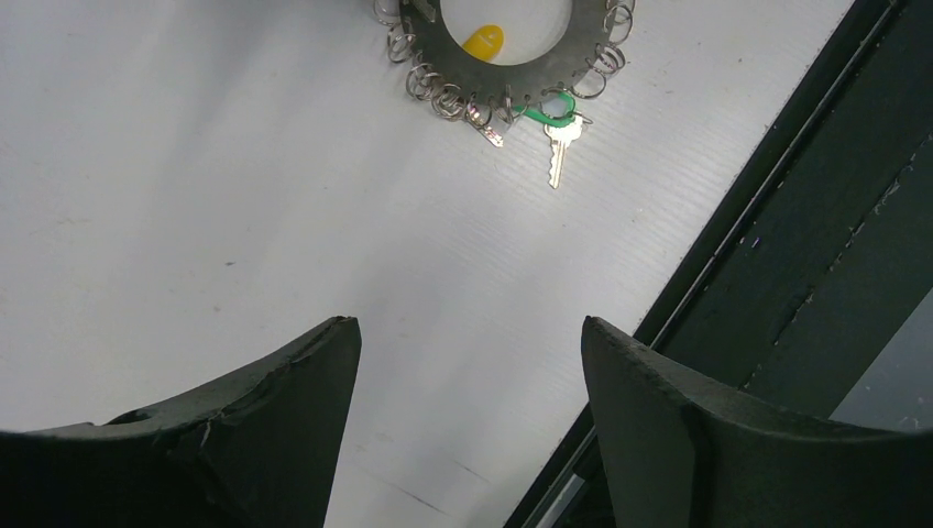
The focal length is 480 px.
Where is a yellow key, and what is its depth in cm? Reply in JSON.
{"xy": [484, 44], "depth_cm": 31.6}
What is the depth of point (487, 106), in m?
0.32
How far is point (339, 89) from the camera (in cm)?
32.7
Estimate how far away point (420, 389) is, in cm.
35.3
